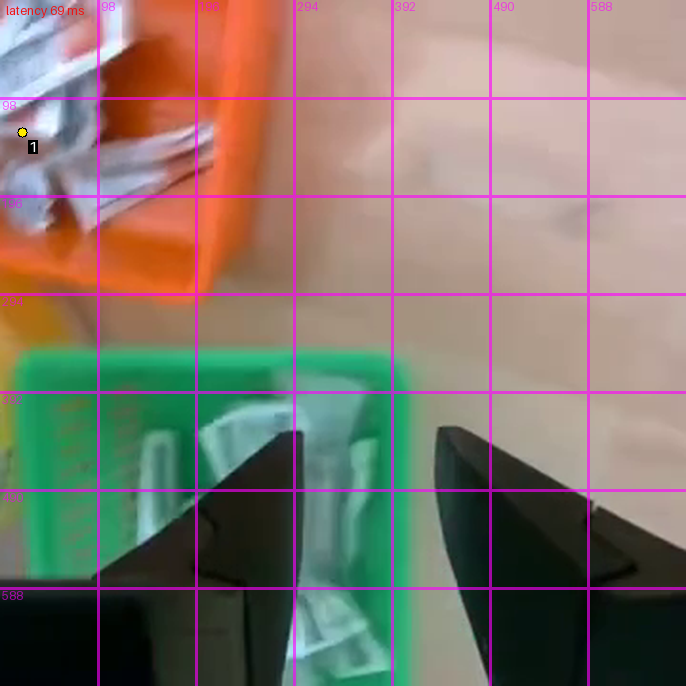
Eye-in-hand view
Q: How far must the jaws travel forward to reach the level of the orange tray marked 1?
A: 12.0 cm.
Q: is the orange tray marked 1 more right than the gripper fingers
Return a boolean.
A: False
